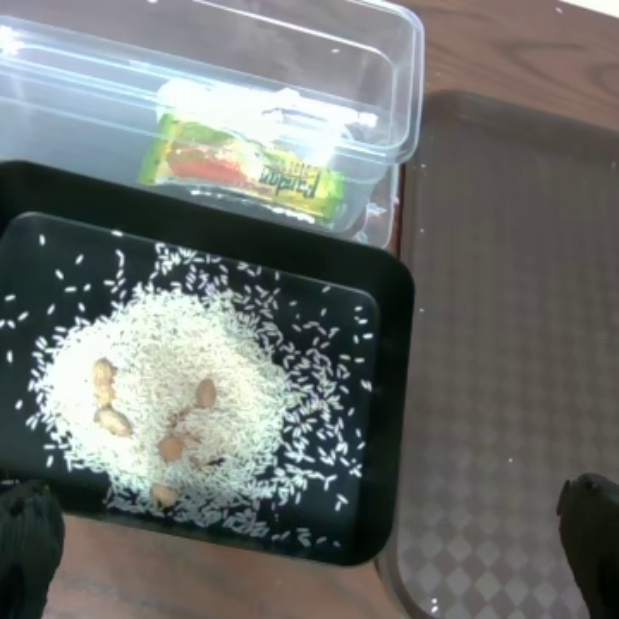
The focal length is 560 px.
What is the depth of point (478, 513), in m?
0.335
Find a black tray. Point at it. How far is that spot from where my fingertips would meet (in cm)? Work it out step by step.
Where the fingertips would meet: at (301, 508), depth ≈ 9.5 cm
Black tray: at (30, 200), depth ≈ 35.6 cm
Forward = object depth - fingertip depth = 35.6 - 9.5 = 26.1 cm
Right of the fingertips ≈ -17.6 cm
Down from the fingertips ≈ -10.5 cm
Total distance = √(forward² + right² + down²) = √(26.1² + (-17.6)² + (-10.5)²) = 33.2 cm
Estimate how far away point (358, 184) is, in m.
0.338
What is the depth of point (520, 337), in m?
0.392
